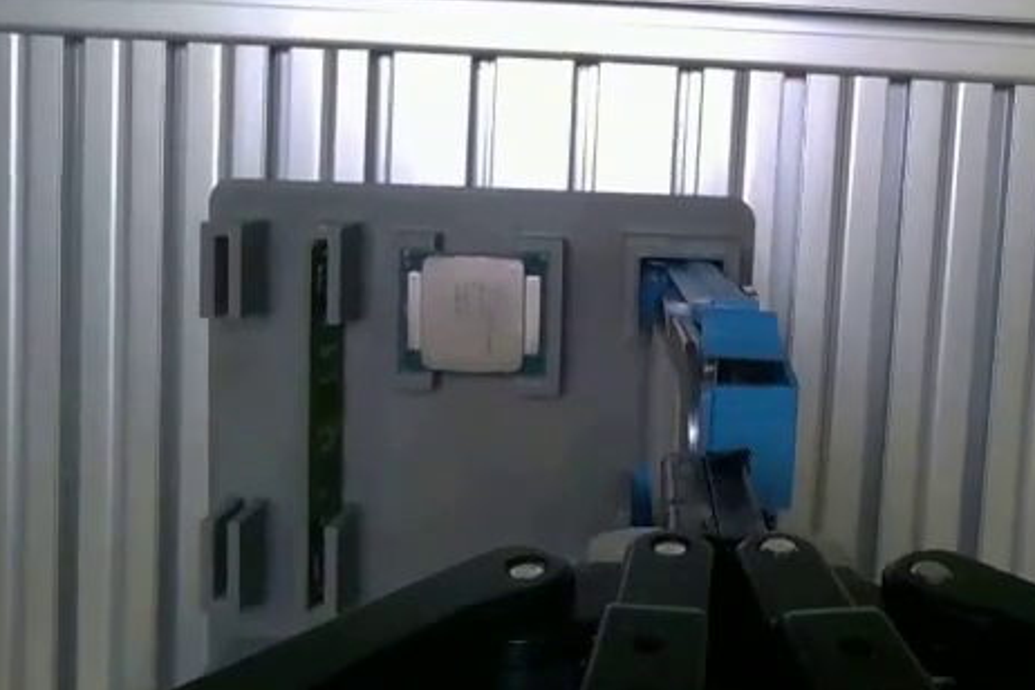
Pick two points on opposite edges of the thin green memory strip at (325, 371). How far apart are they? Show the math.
Real size ≈ 13.1 cm
Opposite edges: (325, 240), (325, 597)
Apparent size = 597 - 240 = 357 px
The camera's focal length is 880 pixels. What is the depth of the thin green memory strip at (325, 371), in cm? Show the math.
Depth = focal length * real size / apparent size = 880 * 13.1 / 357 = 32.3 cm
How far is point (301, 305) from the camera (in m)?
0.333
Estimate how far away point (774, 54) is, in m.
0.335
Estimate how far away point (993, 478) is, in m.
0.343
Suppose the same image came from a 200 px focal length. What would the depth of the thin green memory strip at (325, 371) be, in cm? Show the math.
Depth = focal length * real size / apparent size = 200 * 13.1 / 357 = 7.3 cm
